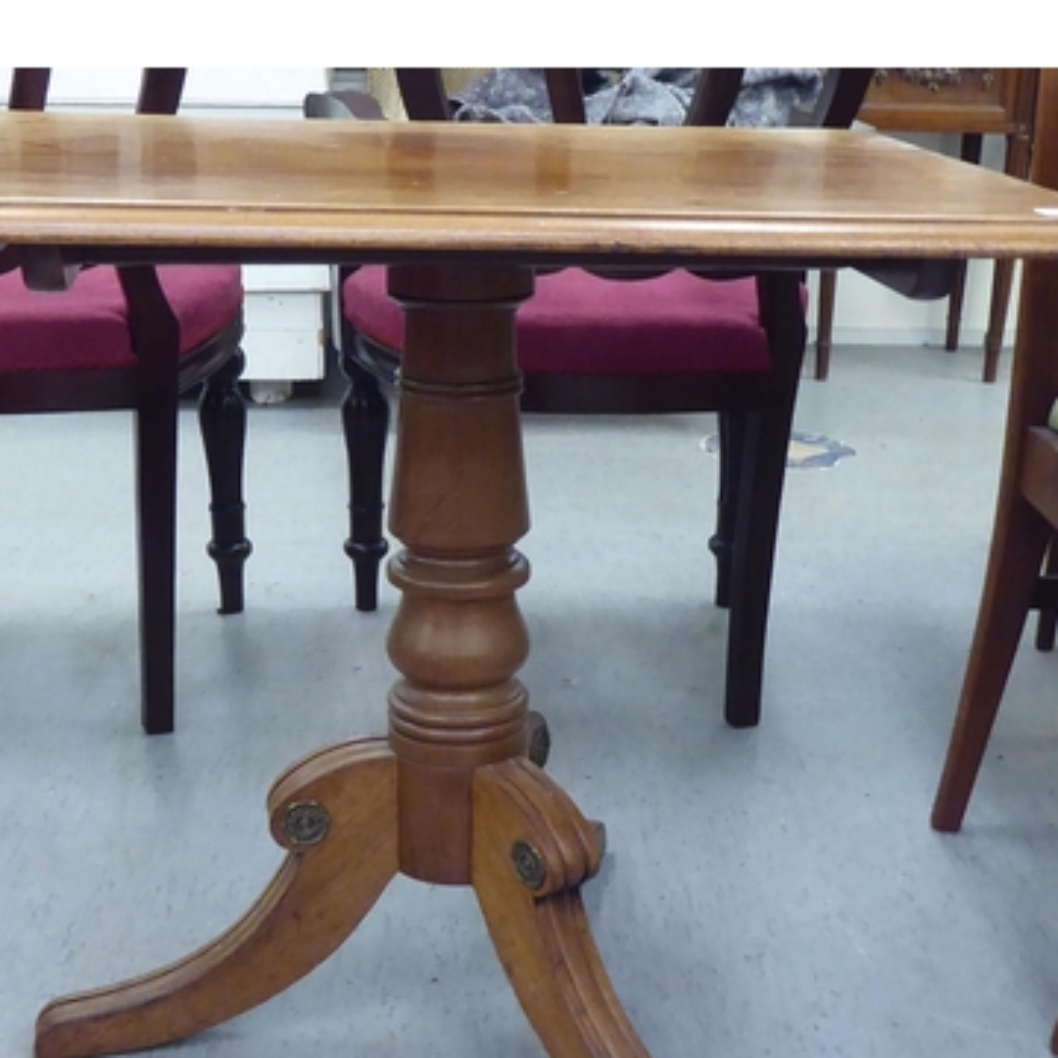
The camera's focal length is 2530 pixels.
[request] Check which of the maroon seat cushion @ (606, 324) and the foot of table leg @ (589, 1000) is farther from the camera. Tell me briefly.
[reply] The maroon seat cushion, I'd say.
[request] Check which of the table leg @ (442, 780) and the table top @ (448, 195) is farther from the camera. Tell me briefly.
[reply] The table leg, I'd say.
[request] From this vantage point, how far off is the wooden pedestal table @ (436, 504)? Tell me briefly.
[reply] 5.9 ft or so.
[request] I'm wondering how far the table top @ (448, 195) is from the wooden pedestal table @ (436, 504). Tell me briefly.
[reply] Roughly 0.9 ft in a straight line.
